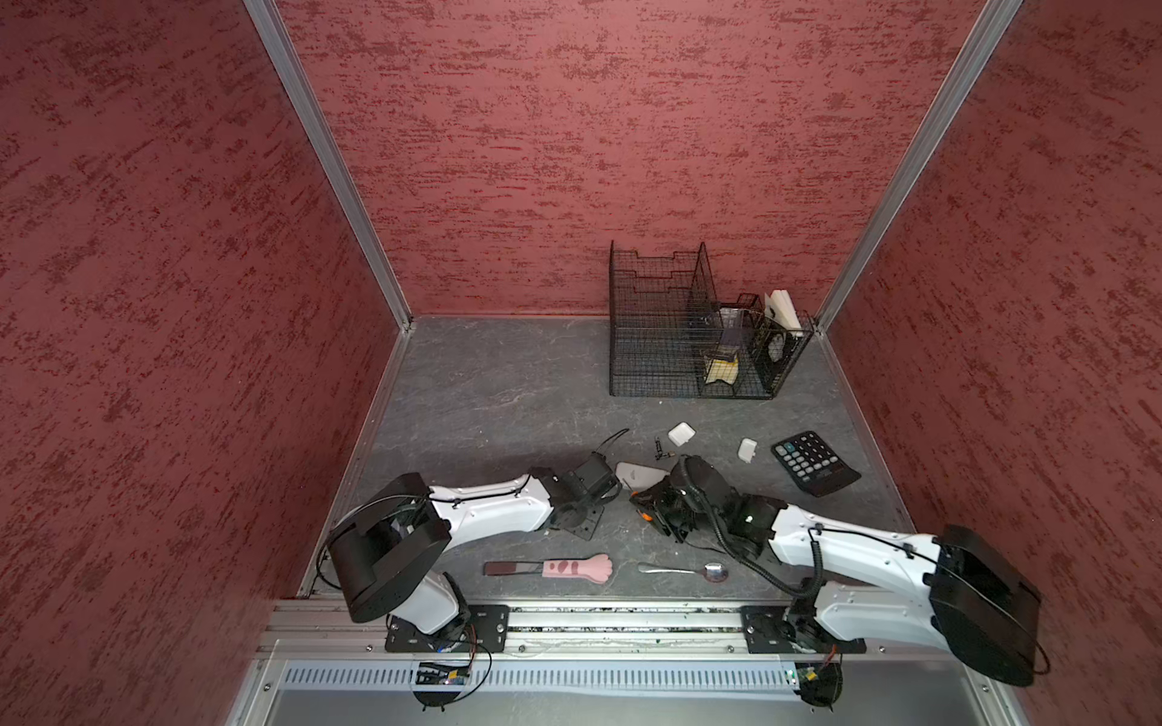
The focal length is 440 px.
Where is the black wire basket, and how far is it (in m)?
(670, 336), 1.205 m
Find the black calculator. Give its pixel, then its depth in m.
(808, 458), 0.944 m
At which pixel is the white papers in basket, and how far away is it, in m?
(778, 305), 0.993 m
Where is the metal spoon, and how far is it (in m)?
(714, 570), 0.800 m
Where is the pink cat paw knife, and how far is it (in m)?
(598, 568), 0.795 m
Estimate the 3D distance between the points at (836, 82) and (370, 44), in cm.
84.2
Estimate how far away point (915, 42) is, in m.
0.77
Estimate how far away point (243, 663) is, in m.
0.71
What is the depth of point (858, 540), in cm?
51.1
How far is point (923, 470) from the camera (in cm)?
90.1
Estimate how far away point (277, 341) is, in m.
0.78
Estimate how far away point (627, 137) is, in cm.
87.8
